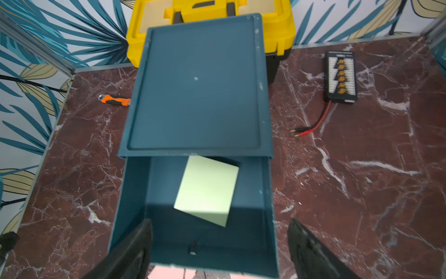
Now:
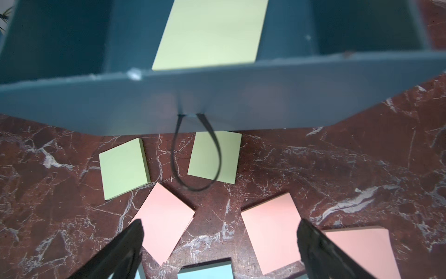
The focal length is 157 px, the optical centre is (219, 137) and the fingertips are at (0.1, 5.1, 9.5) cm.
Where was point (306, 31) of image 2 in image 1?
[259, 188]
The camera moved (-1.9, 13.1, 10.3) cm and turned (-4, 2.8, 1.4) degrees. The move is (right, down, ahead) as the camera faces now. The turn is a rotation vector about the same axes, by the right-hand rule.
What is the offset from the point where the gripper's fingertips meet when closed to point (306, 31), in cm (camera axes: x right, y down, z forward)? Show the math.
Match in image 1: (259, 188)
Lens distortion: small, but non-square pixels can throw off triangulation
Depth ~ 12.6 cm
Right of the camera ~ 7.1 cm
Down from the camera ~ -7.9 cm
From the fingertips = (right, down, depth) - fingertips = (7.1, -7.9, 12.6) - (0.1, 5.1, 9.5) = (7.0, -13.0, 3.1) cm
Would the fingertips close on that exact spot? no
